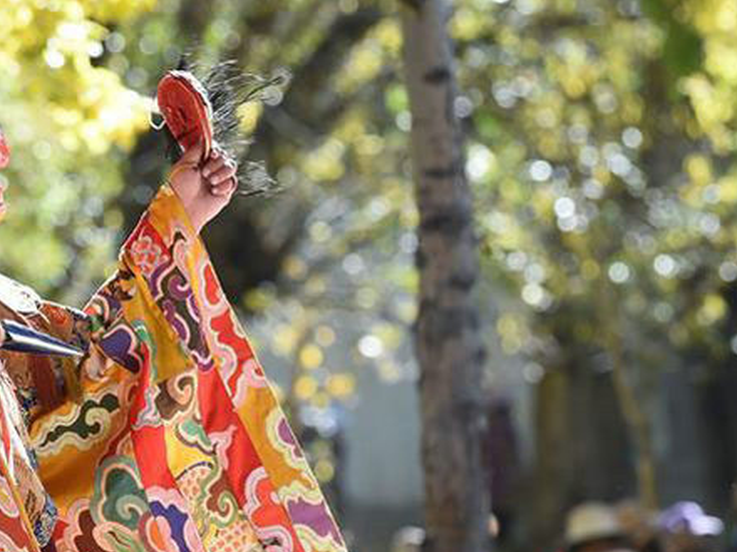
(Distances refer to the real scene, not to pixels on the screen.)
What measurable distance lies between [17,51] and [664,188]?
14.2 metres

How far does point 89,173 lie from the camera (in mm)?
26345

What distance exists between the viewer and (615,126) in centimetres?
2864

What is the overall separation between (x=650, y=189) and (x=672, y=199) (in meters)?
0.16

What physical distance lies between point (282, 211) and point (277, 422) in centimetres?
1950

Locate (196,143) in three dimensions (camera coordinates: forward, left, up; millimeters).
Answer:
(9851, 383, 297)

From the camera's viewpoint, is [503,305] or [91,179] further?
[503,305]

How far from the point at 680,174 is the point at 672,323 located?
105 centimetres

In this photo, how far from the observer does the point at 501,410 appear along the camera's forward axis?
130 ft

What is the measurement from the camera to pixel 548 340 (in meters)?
33.2

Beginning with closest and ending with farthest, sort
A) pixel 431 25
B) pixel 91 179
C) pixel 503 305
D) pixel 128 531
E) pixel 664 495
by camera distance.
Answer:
pixel 128 531, pixel 431 25, pixel 91 179, pixel 503 305, pixel 664 495

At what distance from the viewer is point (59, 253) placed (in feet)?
87.7

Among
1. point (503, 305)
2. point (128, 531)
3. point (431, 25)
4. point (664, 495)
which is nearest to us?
point (128, 531)

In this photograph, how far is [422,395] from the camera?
1500 centimetres

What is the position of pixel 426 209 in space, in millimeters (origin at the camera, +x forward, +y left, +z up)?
(14904, -195, 223)

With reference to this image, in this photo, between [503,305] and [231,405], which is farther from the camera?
[503,305]

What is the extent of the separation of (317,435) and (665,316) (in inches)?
178

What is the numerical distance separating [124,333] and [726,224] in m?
19.4

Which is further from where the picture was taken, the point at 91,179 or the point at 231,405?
the point at 91,179

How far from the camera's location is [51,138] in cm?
2502

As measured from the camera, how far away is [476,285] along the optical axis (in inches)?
591

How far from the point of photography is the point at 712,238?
94.1ft

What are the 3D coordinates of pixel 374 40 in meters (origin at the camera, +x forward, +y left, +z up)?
(29.33, -0.04, 1.56)
